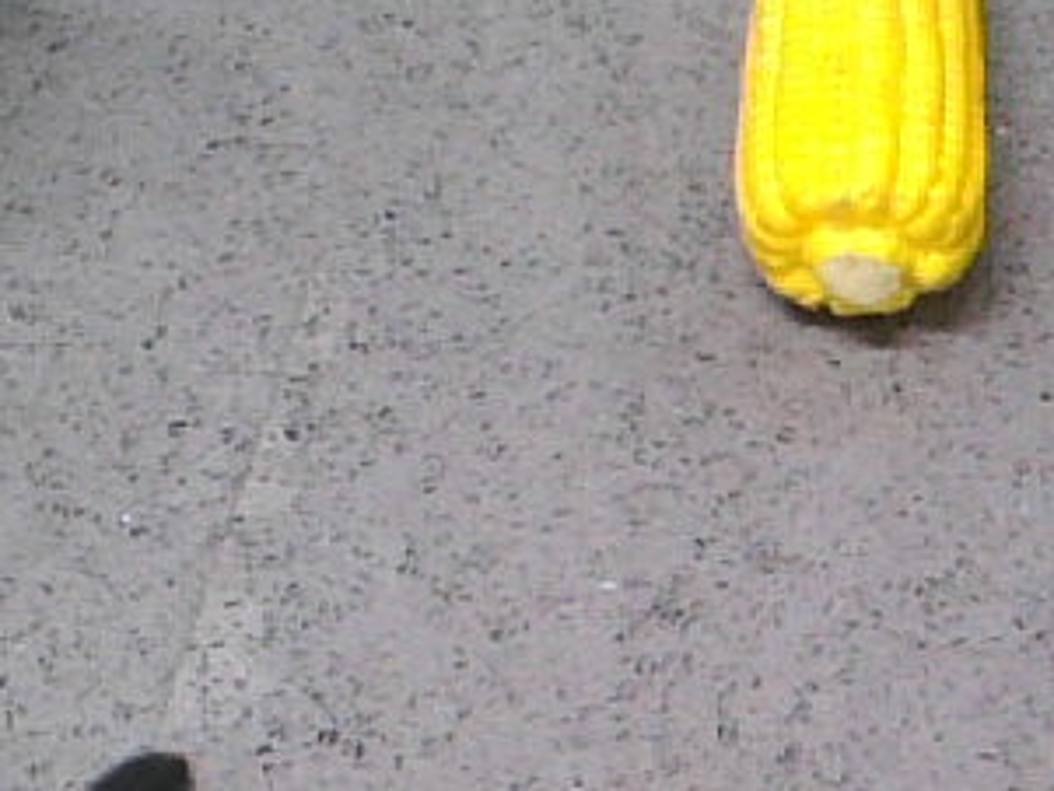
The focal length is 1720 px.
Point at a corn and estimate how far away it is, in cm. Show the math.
Location: (859, 162)
Opposite edges: (751, 28), (982, 28)
Apparent span = 982 − 751 = 231 px
Actual span ≈ 4.9 cm
Distance = focal length × actual span / apparent span = 1720 × 4.9 / 231 = 36.5 cm
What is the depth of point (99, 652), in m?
0.309
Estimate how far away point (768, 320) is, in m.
0.364
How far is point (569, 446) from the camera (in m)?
0.341
